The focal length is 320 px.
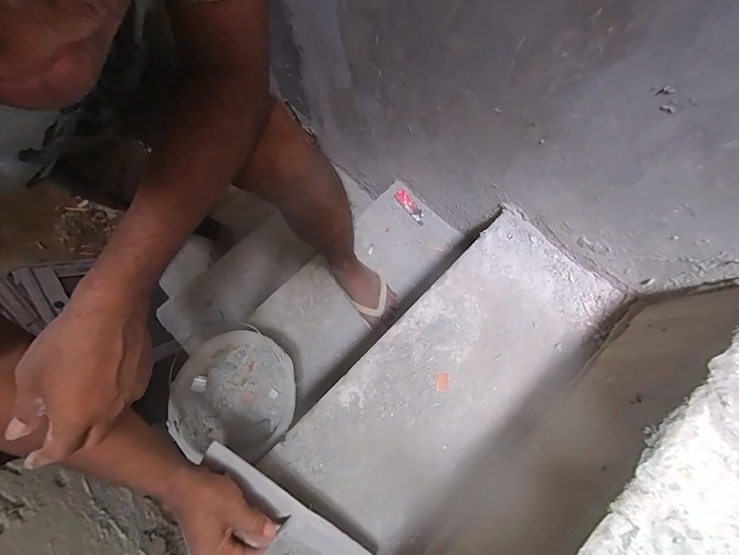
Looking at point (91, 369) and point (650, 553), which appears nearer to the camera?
point (91, 369)

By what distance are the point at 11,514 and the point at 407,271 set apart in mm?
734

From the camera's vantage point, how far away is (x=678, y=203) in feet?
1.297

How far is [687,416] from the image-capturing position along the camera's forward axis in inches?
12.86

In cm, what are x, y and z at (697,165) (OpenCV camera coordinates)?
(35.7, -12.1, 35.1)

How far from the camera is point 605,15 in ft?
1.033

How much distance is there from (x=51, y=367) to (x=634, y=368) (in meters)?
0.637

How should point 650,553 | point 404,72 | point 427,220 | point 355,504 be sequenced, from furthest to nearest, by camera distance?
1. point 427,220
2. point 404,72
3. point 355,504
4. point 650,553

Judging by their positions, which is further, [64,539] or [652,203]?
[652,203]

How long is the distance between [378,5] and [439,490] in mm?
771

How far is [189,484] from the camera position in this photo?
0.373 metres

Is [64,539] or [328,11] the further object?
[328,11]

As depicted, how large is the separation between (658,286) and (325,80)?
0.800 meters

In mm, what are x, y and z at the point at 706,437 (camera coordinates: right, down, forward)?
(331, 158, 318)

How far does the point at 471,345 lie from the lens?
569mm

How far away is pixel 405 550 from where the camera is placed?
1.553 ft

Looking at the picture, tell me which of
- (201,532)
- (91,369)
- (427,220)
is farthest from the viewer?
(427,220)

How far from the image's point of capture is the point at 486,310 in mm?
585

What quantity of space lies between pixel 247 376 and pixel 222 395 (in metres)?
0.055

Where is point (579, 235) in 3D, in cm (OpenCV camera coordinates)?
(35.8, -7.2, 55.0)

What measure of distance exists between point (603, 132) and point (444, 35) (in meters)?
0.251

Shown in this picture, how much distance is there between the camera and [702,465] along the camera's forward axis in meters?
0.310

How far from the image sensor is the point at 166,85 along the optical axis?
28.7 cm
